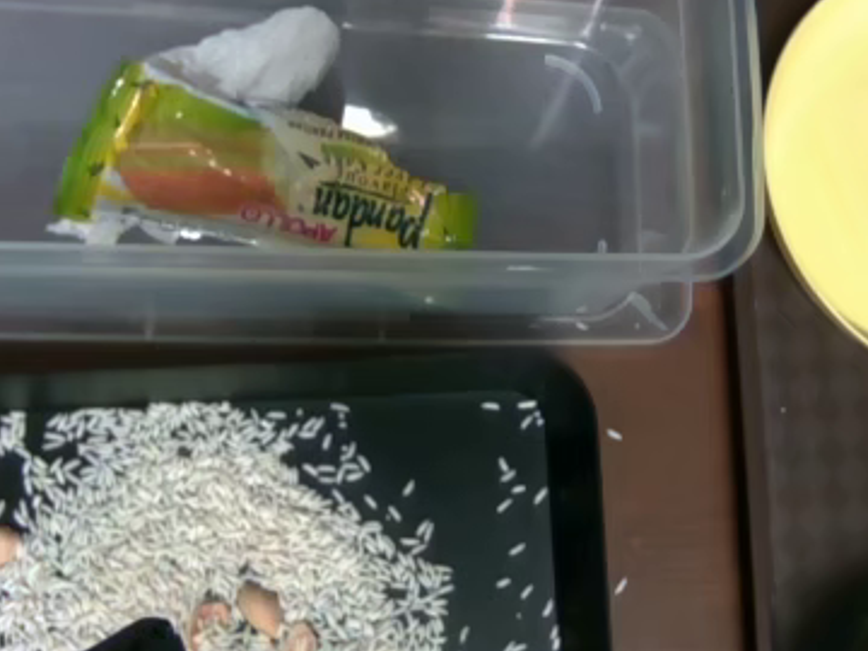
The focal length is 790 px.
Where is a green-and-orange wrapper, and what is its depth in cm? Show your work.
Position in the image: (186, 162)
Edges: (80, 139), (420, 179)
Apparent size = sqrt((420 - 80)^2 + (179 - 139)^2) = 342 px
Physical size ≈ 11.0 cm
Depth = focal length * physical size / apparent size = 790 * 11.0 / 342 = 25.4 cm
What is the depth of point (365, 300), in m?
0.277
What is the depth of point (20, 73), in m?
0.291
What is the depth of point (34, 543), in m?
0.270
